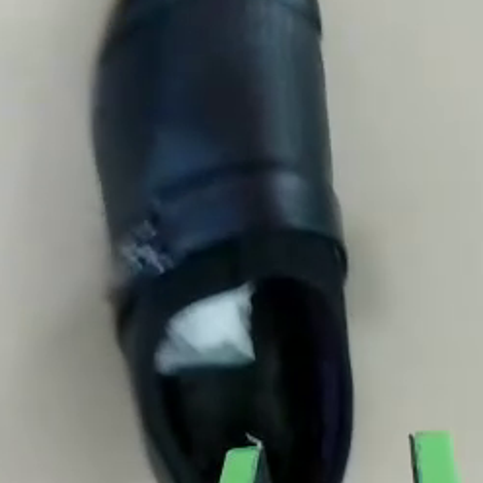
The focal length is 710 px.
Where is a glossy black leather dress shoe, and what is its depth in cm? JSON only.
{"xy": [209, 78], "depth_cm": 23.6}
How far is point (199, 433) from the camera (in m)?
0.25
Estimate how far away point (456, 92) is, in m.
0.32
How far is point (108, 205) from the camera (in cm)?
25.0
